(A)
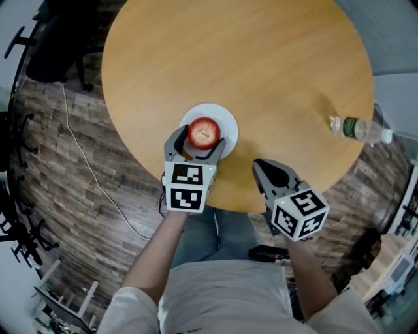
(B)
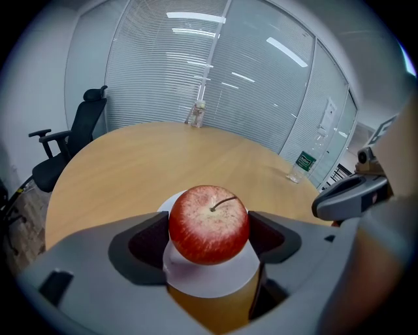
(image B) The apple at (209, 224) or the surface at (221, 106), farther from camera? the surface at (221, 106)
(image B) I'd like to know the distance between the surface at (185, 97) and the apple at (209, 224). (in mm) 938 millimeters
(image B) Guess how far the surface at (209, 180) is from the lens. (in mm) 209 millimeters
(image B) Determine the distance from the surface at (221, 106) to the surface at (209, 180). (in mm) 798 millimeters
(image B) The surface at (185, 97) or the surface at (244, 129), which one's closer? the surface at (185, 97)
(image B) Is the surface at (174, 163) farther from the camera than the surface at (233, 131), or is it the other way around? the surface at (233, 131)
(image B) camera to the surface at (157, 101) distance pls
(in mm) 721 millimeters
